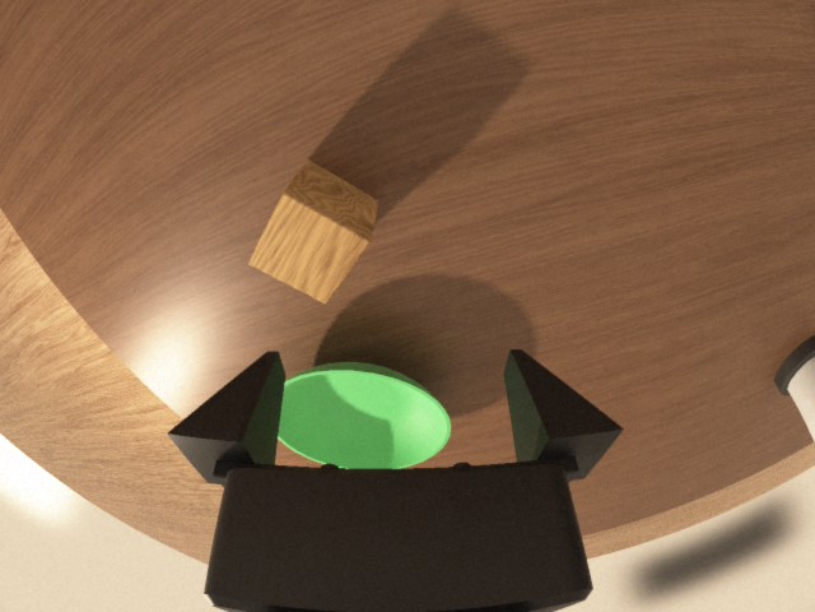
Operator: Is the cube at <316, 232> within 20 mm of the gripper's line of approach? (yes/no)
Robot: No.
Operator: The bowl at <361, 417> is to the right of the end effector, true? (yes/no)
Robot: No.
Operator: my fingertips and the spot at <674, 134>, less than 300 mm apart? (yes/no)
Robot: Yes.
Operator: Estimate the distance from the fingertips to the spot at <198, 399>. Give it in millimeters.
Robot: The spot at <198, 399> lies roughly 284 mm from the fingertips.
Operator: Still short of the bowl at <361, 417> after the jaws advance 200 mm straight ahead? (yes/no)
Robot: No.
